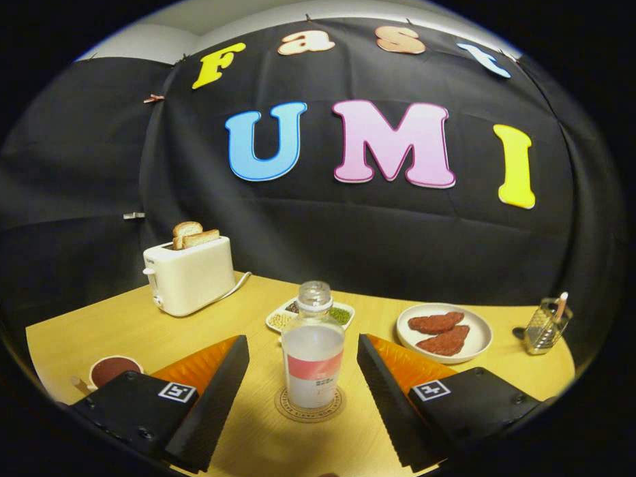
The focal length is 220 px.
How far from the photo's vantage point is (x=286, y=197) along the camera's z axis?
670 mm

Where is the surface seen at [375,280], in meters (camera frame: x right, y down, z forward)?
(0.170, 0.139, 0.626)

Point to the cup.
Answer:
[112,370]

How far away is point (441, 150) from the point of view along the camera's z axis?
49.4 centimetres

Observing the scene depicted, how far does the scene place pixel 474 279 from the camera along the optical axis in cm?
52.4

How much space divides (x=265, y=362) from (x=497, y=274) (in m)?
0.659

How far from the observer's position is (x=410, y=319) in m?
0.382

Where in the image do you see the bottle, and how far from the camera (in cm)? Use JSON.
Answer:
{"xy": [313, 354], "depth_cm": 14.9}

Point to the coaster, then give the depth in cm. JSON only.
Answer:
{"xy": [284, 406], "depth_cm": 19.2}

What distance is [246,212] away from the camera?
28.62 inches

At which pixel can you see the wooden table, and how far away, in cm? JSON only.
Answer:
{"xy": [138, 327], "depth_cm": 32.8}

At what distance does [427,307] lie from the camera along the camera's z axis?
16.15 inches

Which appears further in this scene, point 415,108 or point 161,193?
point 161,193

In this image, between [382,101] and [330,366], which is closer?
[330,366]

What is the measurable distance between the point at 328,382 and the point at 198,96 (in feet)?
3.897

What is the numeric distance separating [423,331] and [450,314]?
0.277 feet

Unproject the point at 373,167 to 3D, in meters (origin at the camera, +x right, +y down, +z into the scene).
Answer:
(0.152, -0.223, 0.569)

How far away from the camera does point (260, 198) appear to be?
0.701 m

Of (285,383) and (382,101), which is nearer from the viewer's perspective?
(285,383)

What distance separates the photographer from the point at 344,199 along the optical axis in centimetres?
61.3

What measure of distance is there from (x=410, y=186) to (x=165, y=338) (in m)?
0.698
